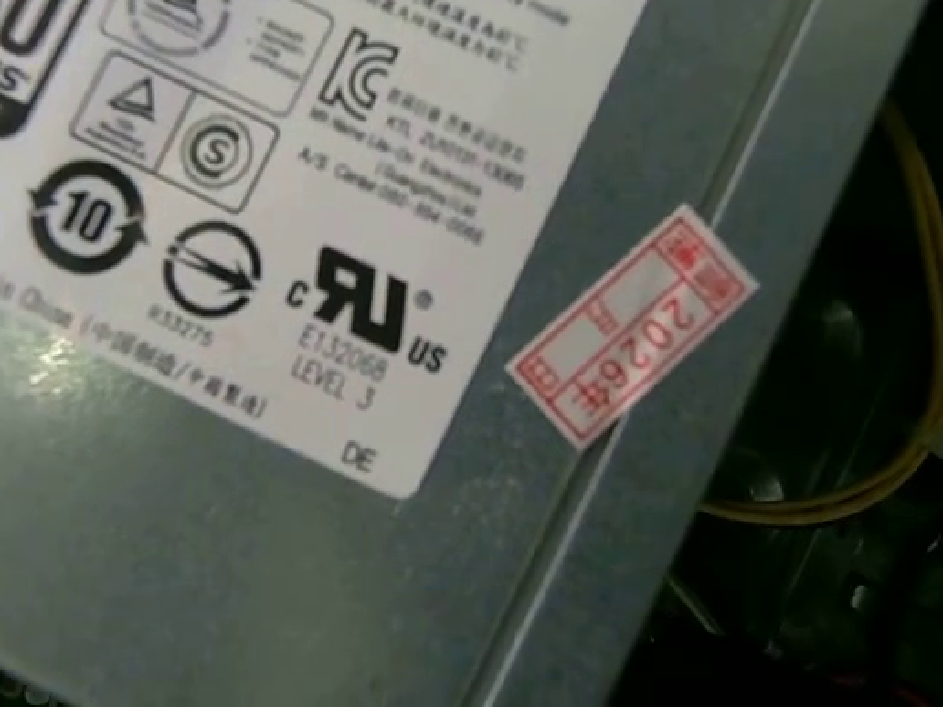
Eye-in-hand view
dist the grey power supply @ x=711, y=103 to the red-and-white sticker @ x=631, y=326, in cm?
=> 1.5
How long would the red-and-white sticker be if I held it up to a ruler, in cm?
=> 1.5
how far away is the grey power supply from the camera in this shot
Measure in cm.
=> 4.5
